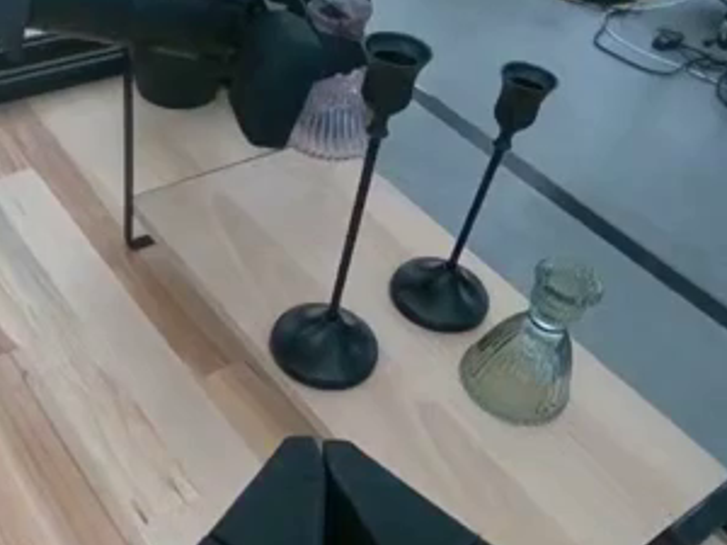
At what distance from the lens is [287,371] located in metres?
0.485

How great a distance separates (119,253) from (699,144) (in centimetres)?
256.1

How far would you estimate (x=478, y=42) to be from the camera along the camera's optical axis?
3.091m

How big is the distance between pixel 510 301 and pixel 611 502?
16.1cm

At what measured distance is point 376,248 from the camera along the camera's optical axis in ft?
1.955

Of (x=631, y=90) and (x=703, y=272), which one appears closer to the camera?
(x=703, y=272)

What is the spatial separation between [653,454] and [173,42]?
0.373 metres

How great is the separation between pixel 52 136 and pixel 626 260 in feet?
5.957

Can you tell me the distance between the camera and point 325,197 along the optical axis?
0.630 meters

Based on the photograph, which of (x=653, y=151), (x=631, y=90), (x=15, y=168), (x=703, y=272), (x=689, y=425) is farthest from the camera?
(x=631, y=90)

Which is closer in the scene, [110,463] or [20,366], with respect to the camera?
[110,463]

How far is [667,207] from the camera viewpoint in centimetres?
246.4

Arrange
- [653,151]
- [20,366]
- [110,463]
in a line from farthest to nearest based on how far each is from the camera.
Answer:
1. [653,151]
2. [20,366]
3. [110,463]

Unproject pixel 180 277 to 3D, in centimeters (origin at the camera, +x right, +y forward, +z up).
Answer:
(-14.2, 59.5, -0.4)

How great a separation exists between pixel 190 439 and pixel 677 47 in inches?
126.43

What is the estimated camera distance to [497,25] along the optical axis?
3228 mm

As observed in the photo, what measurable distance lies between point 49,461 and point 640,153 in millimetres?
2500

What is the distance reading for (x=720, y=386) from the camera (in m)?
1.919

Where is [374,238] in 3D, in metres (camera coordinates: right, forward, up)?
(0.006, 0.603, 0.025)

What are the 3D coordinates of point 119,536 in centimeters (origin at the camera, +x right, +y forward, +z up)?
(-14.0, 42.8, -15.2)

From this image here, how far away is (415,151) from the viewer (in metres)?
2.446

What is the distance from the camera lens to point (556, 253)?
85.91 inches

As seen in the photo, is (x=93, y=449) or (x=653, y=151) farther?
(x=653, y=151)
